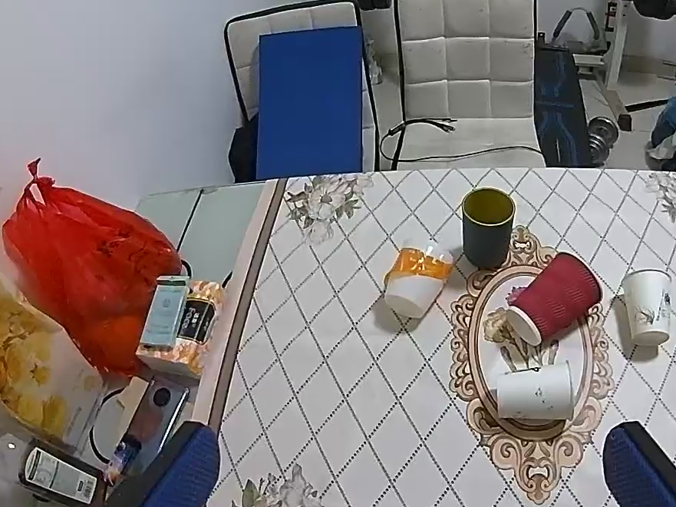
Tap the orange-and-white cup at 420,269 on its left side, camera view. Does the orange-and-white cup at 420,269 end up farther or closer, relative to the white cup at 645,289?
Closer
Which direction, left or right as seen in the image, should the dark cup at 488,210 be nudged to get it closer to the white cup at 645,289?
Right
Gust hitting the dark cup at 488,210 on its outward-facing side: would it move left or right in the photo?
Left
